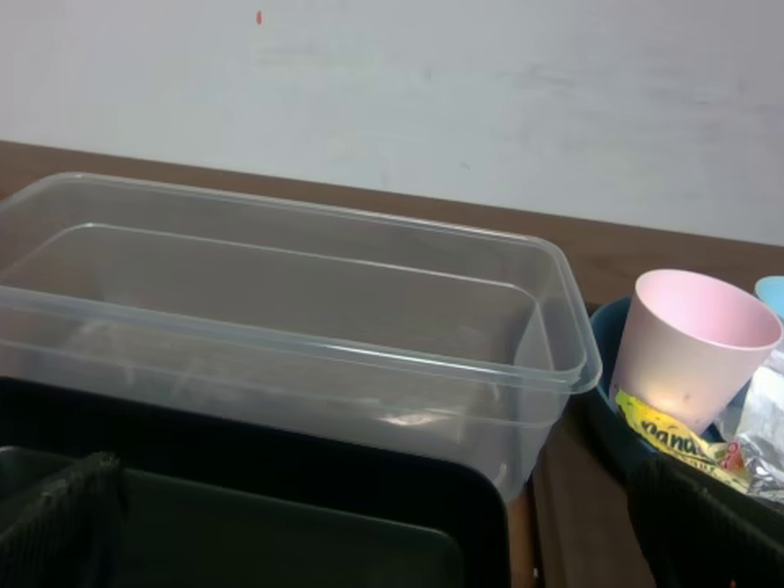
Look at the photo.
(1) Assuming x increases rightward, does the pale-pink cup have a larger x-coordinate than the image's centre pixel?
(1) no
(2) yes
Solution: (2)
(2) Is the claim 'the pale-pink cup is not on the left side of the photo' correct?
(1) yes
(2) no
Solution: (1)
